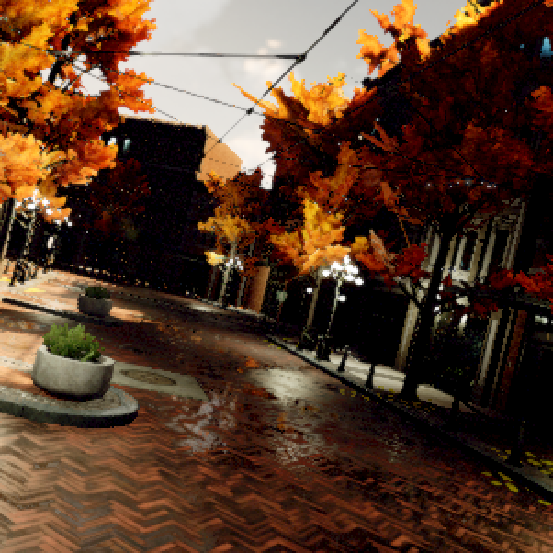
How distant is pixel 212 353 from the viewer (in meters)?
16.4

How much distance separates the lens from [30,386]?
765cm

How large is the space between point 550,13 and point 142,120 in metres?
44.0

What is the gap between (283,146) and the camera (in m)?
23.4

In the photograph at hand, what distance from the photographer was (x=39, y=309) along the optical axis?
16.3m

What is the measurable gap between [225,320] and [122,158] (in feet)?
93.6

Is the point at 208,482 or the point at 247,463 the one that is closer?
the point at 208,482

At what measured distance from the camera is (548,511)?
8583mm

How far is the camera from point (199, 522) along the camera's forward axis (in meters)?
5.12

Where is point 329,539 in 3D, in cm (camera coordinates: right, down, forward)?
(47, 246, 553)

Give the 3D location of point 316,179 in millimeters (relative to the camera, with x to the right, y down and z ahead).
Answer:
(1394, -3581, 22020)

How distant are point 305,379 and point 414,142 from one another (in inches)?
260

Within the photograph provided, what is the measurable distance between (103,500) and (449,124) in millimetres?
13021

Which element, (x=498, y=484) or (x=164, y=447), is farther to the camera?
(x=498, y=484)

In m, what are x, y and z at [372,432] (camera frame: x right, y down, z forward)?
(1.71, 2.89, 10.99)

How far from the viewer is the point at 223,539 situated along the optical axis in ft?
16.2

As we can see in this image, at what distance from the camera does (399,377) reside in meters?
21.1

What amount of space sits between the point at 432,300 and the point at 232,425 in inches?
325

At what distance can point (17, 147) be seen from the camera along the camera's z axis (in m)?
11.9

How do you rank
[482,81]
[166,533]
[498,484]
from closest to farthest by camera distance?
[166,533]
[498,484]
[482,81]

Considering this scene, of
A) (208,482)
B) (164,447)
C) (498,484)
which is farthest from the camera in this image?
(498,484)

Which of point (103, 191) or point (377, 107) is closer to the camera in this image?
point (377, 107)

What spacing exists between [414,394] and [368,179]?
18.2ft
